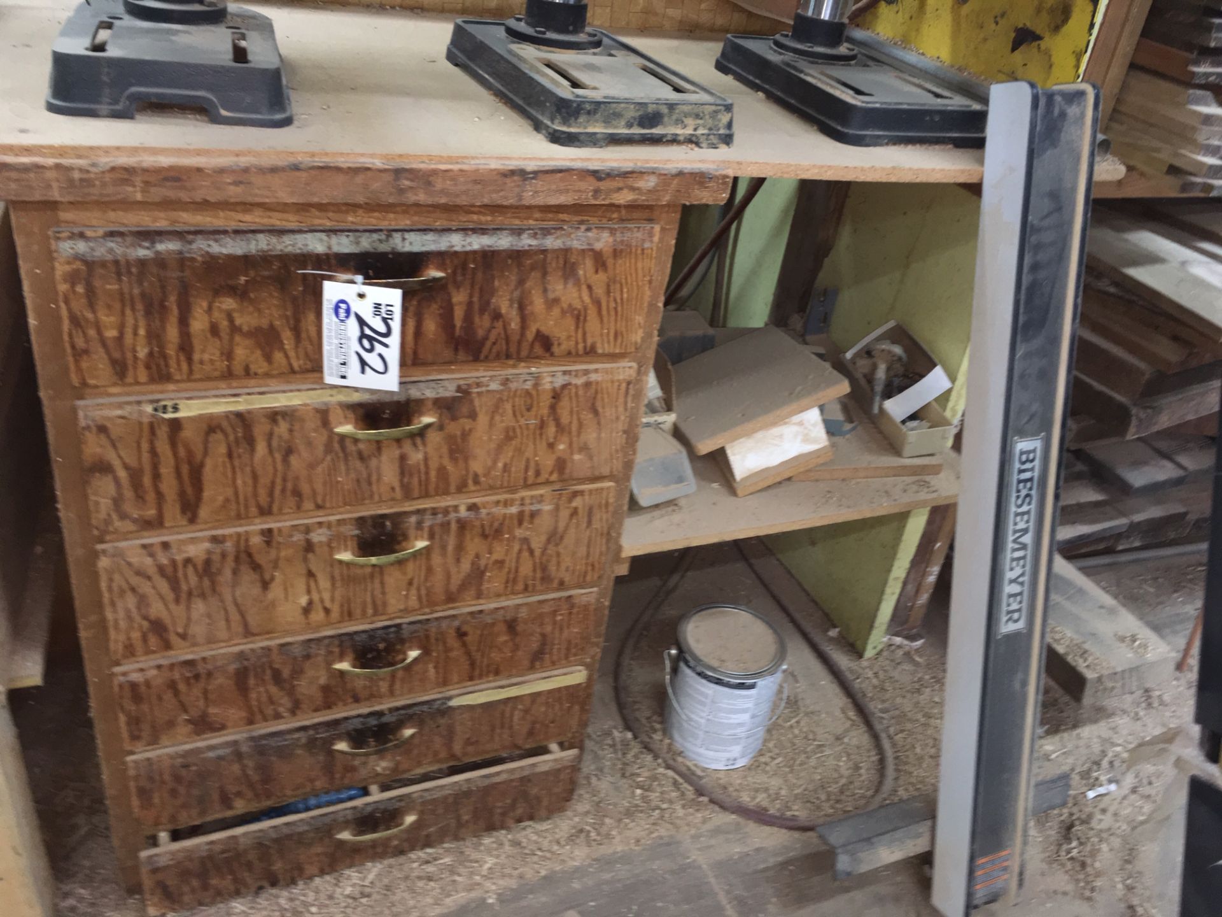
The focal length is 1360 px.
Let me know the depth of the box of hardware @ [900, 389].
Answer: 1.90 m
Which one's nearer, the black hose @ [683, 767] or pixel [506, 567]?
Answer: pixel [506, 567]
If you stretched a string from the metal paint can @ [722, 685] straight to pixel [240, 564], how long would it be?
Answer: 0.68 m
